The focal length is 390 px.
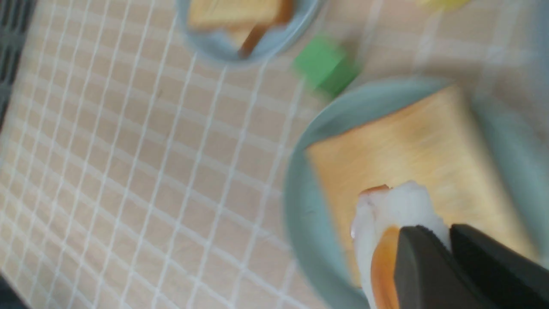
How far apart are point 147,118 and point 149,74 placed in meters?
0.058

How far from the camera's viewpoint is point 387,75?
1.024 ft

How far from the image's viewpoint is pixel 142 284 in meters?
0.456

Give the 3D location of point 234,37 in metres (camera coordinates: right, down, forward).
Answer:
(-0.048, -0.124, 0.390)

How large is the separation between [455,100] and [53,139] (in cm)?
58.8

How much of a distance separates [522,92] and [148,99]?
15.77 inches

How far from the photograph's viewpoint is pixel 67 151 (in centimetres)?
57.9

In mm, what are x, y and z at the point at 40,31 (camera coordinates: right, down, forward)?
(-420, -225, 677)

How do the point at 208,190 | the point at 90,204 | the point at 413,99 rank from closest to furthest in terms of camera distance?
the point at 413,99 < the point at 208,190 < the point at 90,204

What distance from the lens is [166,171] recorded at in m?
0.454

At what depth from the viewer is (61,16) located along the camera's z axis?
642mm

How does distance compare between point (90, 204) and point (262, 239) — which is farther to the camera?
point (90, 204)

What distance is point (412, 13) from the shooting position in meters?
0.305

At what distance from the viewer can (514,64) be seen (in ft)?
0.863

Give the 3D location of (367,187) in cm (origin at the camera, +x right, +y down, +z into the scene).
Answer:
(6.0, 1.8, 27.4)

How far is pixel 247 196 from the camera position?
1.254 ft

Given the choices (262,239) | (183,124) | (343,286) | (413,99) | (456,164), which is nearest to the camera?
(456,164)

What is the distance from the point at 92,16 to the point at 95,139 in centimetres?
19.3

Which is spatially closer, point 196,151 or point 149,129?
point 196,151

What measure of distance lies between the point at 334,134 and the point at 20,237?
0.587 metres

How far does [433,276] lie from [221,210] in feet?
1.074

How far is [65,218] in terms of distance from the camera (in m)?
0.565

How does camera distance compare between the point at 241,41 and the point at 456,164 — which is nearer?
the point at 456,164
